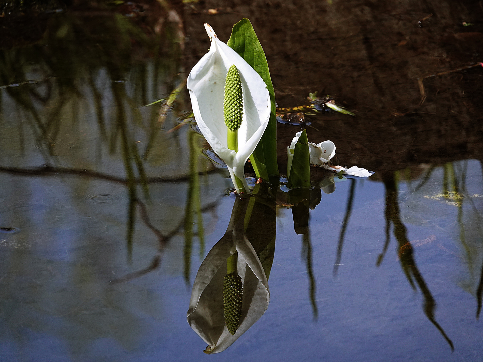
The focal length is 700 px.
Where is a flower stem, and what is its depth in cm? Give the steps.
Pixel: (234, 148)
Opposite edges: (231, 130), (238, 191)
Apparent size = sqrt((238 - 231)^2 + (191 - 130)^2) = 61 px
True size ≈ 7.1 cm
Depth = focal length * true size / apparent size = 700 * 7.1 / 61 = 81.5 cm
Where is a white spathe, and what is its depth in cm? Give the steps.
Pixel: (212, 105)
Opposite edges: (207, 23), (249, 193)
Apparent size = sqrt((249 - 207)^2 + (193 - 23)^2) = 175 px
True size ≈ 19.5 cm
Depth = focal length * true size / apparent size = 700 * 19.5 / 175 = 78.0 cm
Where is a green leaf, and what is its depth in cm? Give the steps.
Pixel: (260, 65)
Opposite edges: (244, 18), (273, 179)
Apparent size = sqrt((273 - 244)^2 + (179 - 18)^2) = 164 px
True size ≈ 18.7 cm
Depth = focal length * true size / apparent size = 700 * 18.7 / 164 = 79.8 cm
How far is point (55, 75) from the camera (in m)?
1.17
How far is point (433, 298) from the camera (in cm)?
70.5
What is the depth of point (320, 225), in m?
0.80
